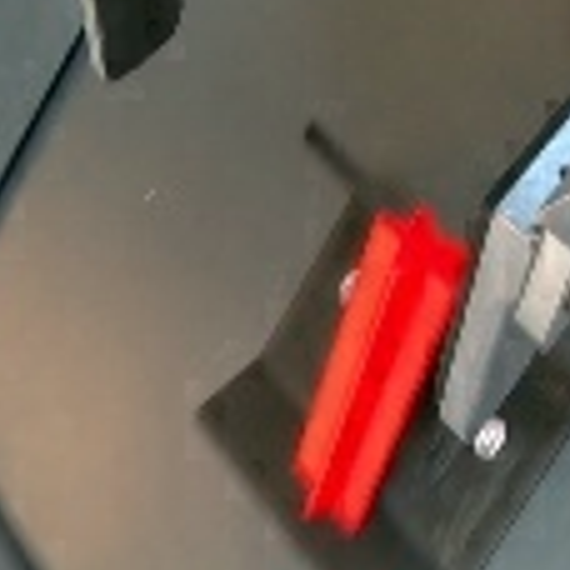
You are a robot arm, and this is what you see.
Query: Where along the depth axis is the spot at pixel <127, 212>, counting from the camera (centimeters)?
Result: 40.4 cm
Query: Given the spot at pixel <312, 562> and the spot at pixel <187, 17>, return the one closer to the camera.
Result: the spot at pixel <312, 562>
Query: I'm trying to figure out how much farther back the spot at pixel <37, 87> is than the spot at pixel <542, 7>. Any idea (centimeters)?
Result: 8.1 cm
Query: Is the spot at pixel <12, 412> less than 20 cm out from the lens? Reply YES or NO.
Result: NO
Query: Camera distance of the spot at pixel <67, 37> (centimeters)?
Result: 41.9 cm
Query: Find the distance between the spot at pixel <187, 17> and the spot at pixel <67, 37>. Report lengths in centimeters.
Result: 6.8 cm
